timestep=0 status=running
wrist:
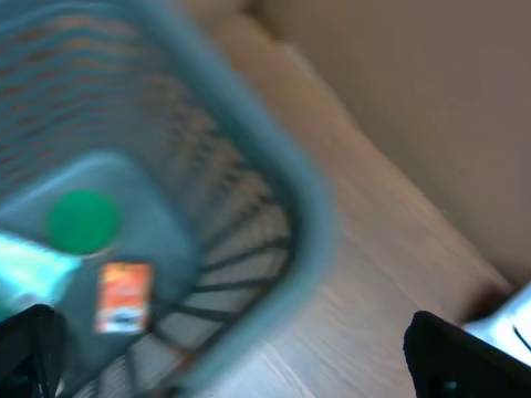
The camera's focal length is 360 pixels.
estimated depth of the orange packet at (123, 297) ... 390 mm
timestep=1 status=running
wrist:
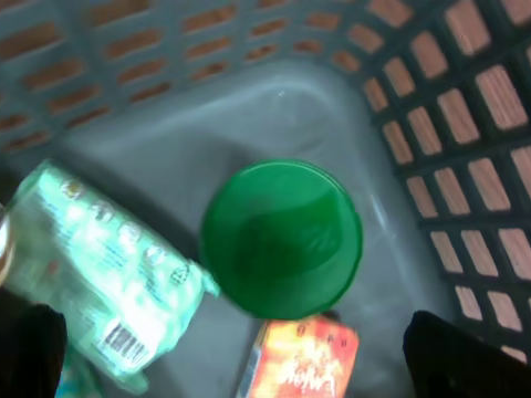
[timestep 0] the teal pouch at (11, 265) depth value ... 362 mm
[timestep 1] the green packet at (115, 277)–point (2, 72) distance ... 110 mm
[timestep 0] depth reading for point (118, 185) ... 451 mm
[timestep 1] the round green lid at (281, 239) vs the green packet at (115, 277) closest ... The round green lid
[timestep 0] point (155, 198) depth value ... 462 mm
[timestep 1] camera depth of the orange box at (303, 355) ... 199 mm
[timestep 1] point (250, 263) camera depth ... 143 mm
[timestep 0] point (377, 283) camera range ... 570 mm
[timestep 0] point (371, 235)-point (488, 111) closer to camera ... Point (488, 111)
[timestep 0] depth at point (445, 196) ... 643 mm
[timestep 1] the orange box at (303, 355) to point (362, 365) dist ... 56 mm
